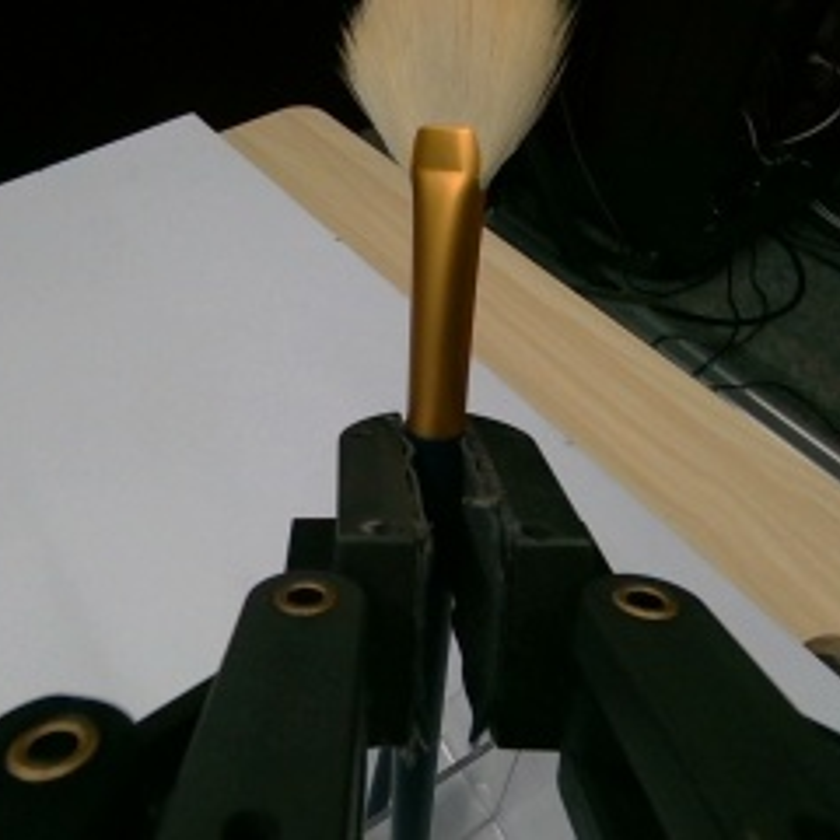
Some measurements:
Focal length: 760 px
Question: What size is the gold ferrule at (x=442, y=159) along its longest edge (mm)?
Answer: ~36 mm

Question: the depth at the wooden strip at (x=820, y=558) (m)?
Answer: ~0.338 m

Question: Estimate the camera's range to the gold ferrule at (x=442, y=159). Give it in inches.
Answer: ~3.2 in

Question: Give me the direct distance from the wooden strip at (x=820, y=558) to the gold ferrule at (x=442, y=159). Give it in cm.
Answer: ~33.6 cm

